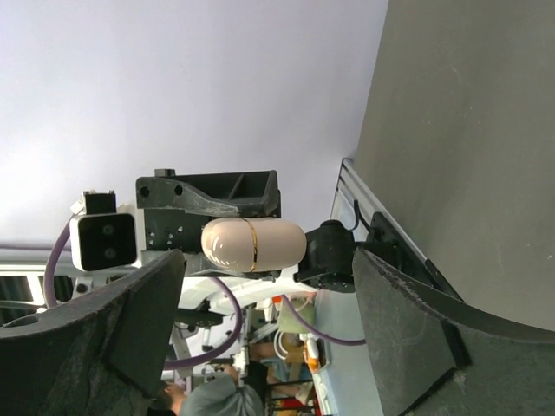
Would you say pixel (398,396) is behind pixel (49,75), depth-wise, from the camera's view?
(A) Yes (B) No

(B) No

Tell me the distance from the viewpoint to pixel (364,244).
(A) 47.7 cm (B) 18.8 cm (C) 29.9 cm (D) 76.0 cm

(A) 47.7 cm

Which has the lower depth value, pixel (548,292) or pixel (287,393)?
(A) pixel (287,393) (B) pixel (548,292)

(B) pixel (548,292)

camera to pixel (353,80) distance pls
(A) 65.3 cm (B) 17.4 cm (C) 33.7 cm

(A) 65.3 cm

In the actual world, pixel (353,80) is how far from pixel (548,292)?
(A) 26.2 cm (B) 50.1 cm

(B) 50.1 cm

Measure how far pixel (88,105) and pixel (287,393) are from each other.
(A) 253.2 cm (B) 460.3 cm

(A) 253.2 cm

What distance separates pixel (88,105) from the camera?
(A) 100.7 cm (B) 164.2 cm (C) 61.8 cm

(C) 61.8 cm

